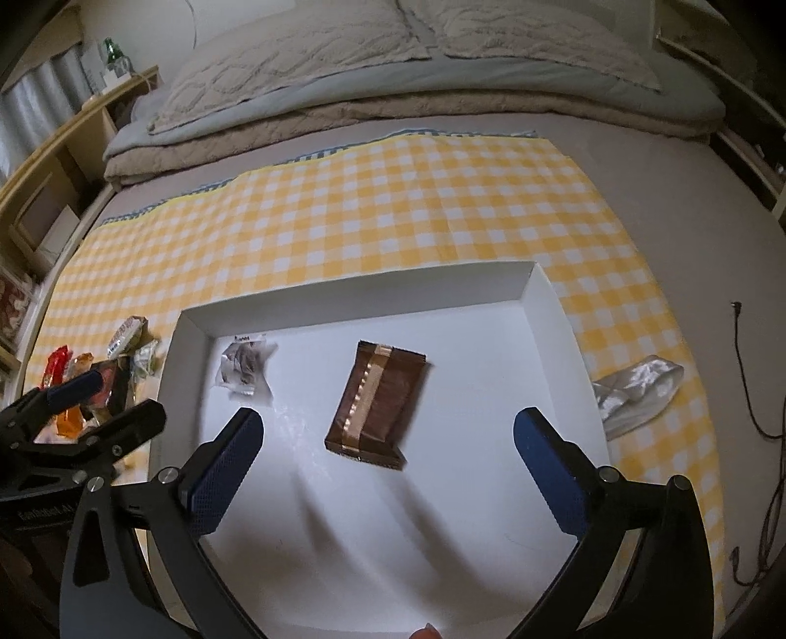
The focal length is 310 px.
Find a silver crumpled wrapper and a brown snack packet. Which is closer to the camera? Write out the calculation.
Silver crumpled wrapper: pixel (636, 389), depth ≈ 18.1 cm
Brown snack packet: pixel (376, 403), depth ≈ 21.1 cm
Depths: 18.1 < 21.1
Closer to the camera: silver crumpled wrapper
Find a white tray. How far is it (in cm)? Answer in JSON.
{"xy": [550, 315], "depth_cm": 20.7}
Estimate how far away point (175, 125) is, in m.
0.475
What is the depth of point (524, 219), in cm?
30.6
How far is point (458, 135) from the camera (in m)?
0.405
